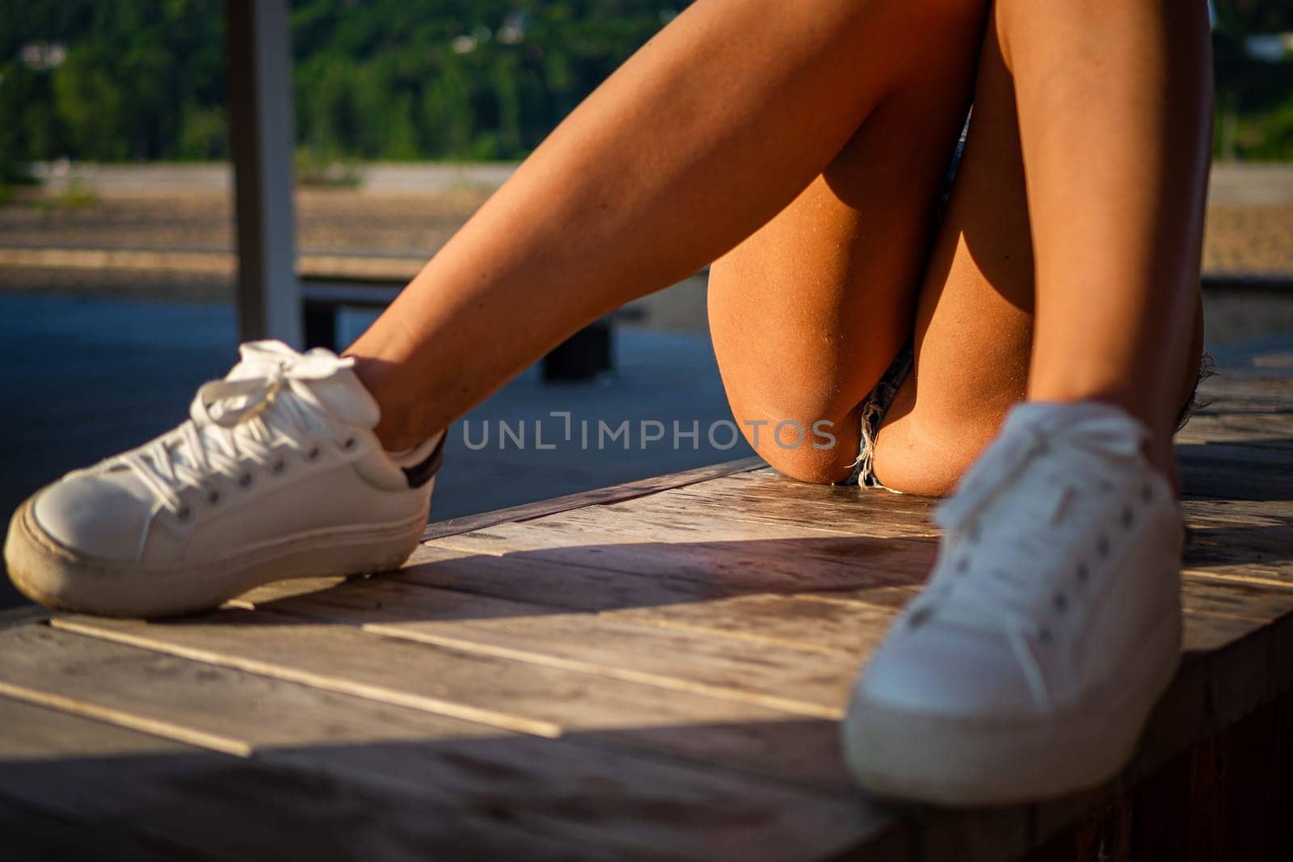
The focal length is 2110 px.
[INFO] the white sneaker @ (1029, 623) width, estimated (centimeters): 11.5
